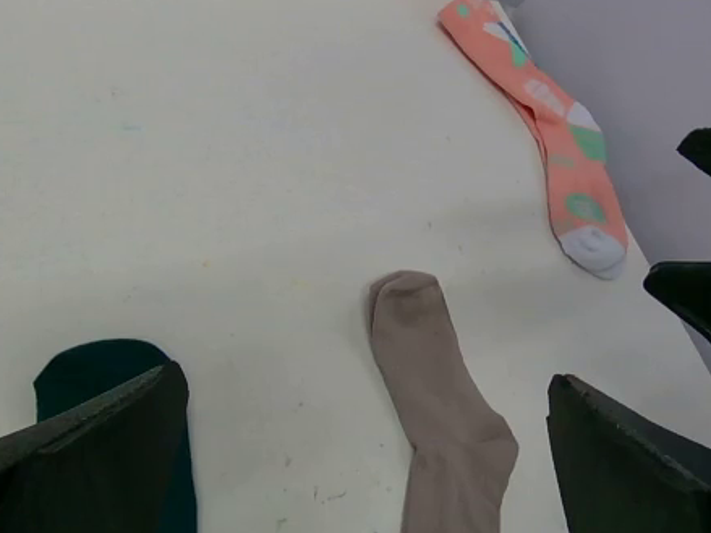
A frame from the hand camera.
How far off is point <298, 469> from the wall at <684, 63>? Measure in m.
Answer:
0.594
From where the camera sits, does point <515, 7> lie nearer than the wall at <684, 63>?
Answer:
no
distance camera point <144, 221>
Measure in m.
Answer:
0.453
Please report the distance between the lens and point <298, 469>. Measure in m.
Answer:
0.416
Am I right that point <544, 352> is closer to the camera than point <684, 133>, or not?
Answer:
yes
